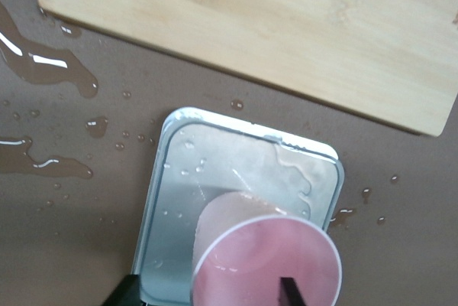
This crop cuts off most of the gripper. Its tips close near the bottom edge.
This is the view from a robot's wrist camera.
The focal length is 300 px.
is it lined up with the pink cup within 1.3 centimetres or not
Write 1 for yes and 0 for no.
0
Tell me the along-axis distance from the gripper's tips to the pink cup. [cm] A rough figure will do.
The forward distance from the fingertips along the gripper's axis to the pink cup is 7 centimetres.
